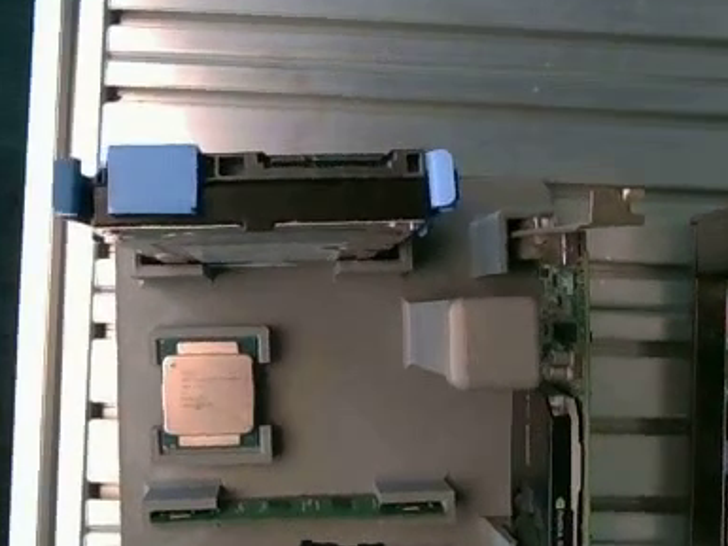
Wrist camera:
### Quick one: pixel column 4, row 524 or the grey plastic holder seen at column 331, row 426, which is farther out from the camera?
pixel column 4, row 524

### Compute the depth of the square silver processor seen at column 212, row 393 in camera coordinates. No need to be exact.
about 35 cm

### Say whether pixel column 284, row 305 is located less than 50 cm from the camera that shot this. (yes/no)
yes

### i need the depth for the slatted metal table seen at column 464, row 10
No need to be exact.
about 39 cm

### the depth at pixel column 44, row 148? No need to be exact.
about 37 cm

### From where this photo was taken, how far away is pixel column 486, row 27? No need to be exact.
about 39 cm

